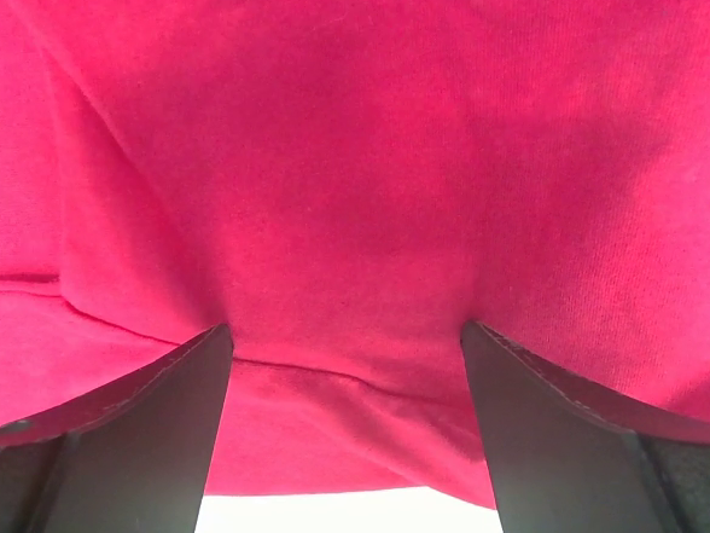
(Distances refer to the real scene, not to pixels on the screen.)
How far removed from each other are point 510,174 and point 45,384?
17.8 centimetres

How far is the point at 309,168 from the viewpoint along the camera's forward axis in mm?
124

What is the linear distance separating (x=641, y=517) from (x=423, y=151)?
0.286 feet

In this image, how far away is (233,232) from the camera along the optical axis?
0.439 feet

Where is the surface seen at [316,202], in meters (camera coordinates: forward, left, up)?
(0.128, 0.010, 0.017)

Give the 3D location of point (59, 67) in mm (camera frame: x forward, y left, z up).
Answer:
(119, 75, 50)

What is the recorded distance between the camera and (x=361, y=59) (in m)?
0.11

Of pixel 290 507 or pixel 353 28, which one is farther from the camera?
pixel 290 507

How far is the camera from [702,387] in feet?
0.45

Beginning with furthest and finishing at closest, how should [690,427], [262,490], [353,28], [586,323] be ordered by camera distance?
[262,490], [586,323], [353,28], [690,427]

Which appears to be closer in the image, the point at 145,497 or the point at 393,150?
the point at 145,497

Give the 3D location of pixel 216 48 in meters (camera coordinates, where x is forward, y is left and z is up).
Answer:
(0.115, 0.034, 0.053)

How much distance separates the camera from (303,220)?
131 mm

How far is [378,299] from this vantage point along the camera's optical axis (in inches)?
5.45

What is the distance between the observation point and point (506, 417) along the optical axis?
0.360 feet

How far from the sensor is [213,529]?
214 millimetres

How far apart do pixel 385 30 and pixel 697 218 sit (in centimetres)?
8.8

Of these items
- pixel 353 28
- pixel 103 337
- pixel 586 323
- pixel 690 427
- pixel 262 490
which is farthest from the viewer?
pixel 262 490

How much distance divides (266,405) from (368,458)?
0.04m

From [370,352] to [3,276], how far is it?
12.3cm

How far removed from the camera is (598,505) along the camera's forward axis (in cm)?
6.9
